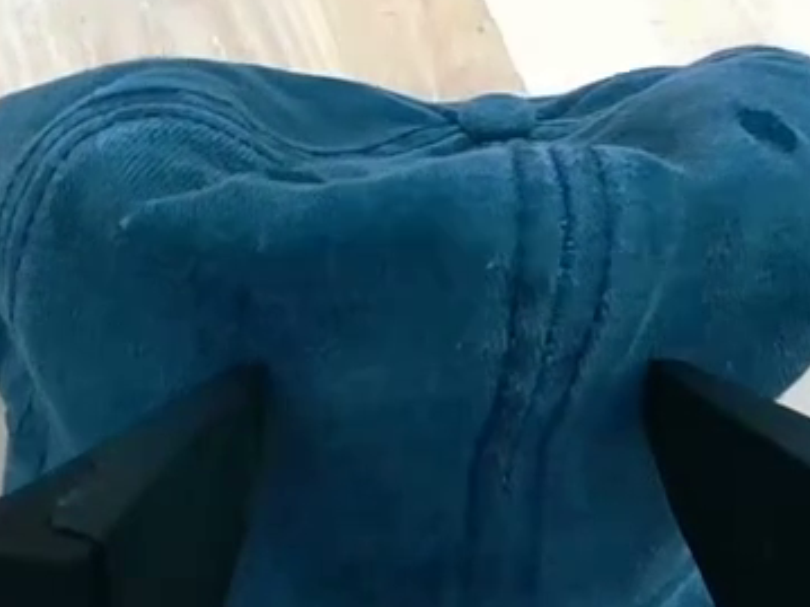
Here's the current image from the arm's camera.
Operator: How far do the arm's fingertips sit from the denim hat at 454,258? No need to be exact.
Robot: Distance is 1 inch.
